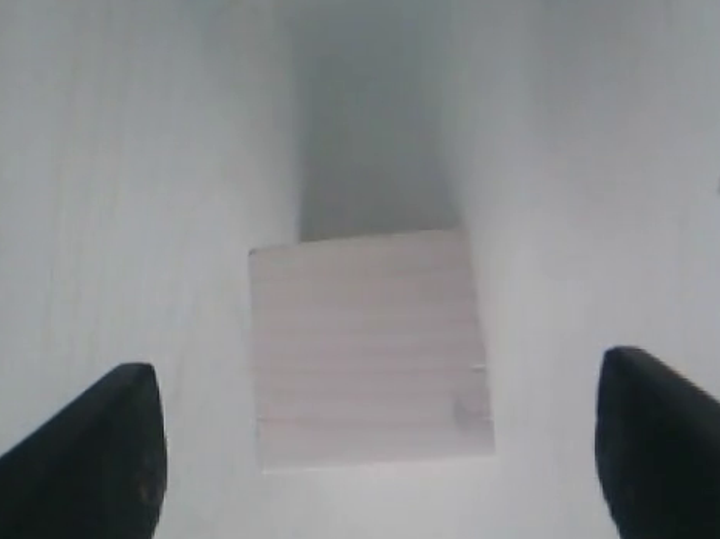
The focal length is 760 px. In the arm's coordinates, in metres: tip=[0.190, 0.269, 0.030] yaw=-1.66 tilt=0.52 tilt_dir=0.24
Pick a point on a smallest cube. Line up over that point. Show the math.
Smallest cube: at (370, 346)
Going straight down, the gripper lands at: (383, 407)
Gap right in the picture ≈ -0.003 m
Gap up in the picture ≈ 0.010 m
Picture right, in the arm's axes = (cos(yaw), sin(yaw)) = (cos(-1.66), sin(-1.66)) = (-0.089, -0.996)
Picture up, in the arm's axes = (-sin(yaw), cos(yaw)) = (0.996, -0.089)
Move = gap right * picture right + gap up * picture up = -0.003 * (-0.089, -0.996) + 0.010 * (0.996, -0.089) = (0.010, 0.002) m
Goal = tip + move = (0.190, 0.269) + (0.010, 0.002) = (0.200, 0.271) m
Length of the move = sqrt(0.010^2 + 0.002^2) = 0.010 m
Lined up to begin with (within 0.02 m)? 0.010 < 0.02, so yes
